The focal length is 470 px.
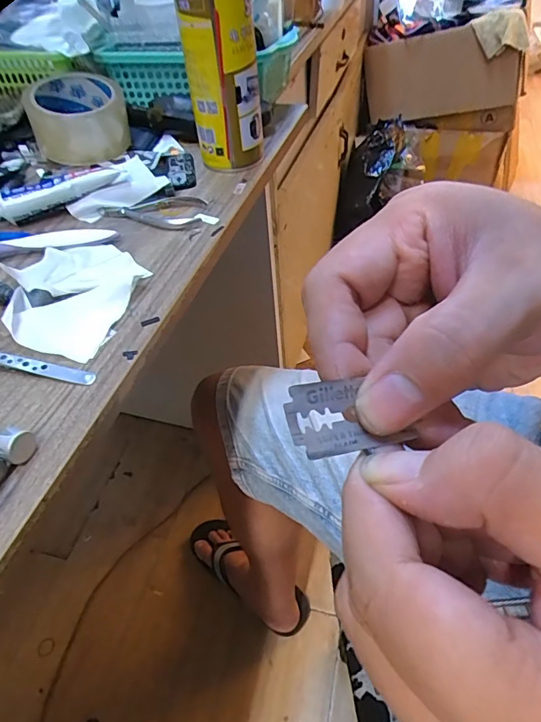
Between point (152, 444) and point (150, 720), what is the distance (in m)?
0.534

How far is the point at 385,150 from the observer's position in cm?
129.9

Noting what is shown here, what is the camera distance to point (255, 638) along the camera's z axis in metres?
0.869

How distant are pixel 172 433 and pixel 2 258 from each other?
801 mm

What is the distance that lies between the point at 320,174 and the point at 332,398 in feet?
4.110

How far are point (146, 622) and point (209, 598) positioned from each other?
0.122 meters

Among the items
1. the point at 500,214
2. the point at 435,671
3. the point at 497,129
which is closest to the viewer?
the point at 435,671

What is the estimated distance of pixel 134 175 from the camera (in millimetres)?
482

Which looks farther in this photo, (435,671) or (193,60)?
(193,60)

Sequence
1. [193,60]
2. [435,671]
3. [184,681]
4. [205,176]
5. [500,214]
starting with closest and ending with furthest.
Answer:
[435,671]
[500,214]
[193,60]
[205,176]
[184,681]

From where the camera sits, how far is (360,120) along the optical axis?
5.104ft

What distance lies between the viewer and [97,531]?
1.006 m

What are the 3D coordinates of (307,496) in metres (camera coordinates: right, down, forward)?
(0.036, 0.134, 0.465)

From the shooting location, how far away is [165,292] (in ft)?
1.161

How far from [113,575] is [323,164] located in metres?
1.095

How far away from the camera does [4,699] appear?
0.793 m

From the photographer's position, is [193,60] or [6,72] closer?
[193,60]

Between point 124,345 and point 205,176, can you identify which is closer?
point 124,345

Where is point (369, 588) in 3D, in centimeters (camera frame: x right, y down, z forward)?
(2.2, 5.0, 10.4)

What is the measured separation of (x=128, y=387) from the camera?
0.992 feet

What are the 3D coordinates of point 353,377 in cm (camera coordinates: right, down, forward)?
(2.5, 0.5, 14.3)

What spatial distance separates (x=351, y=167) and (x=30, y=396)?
1.220 metres

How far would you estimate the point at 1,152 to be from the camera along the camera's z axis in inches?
20.83
